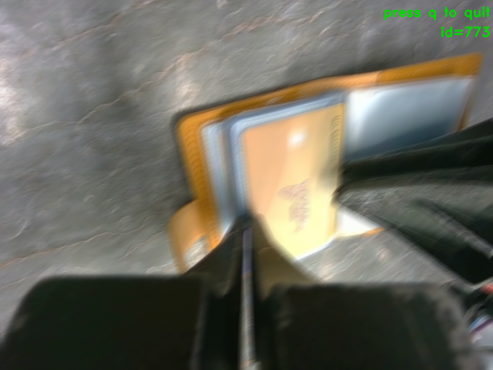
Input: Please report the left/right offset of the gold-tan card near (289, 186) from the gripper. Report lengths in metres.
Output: right: 0.021
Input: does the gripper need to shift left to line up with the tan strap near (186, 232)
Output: Yes
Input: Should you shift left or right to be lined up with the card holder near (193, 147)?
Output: left
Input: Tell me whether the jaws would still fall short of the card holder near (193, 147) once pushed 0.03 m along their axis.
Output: No
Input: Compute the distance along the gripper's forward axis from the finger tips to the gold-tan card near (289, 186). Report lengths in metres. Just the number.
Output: 0.015
